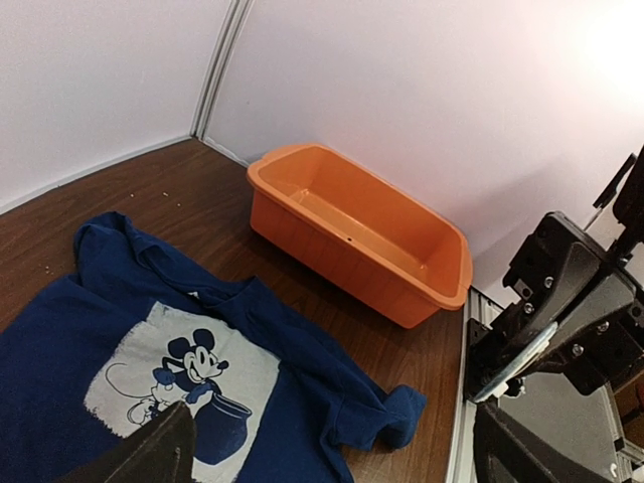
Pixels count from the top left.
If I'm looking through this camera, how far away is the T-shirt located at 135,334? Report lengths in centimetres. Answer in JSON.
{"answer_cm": 30.9}
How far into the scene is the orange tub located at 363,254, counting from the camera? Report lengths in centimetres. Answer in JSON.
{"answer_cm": 44.7}
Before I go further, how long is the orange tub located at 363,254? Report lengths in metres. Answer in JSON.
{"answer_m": 0.374}
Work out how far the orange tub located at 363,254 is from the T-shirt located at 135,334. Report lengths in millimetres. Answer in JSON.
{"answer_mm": 297}
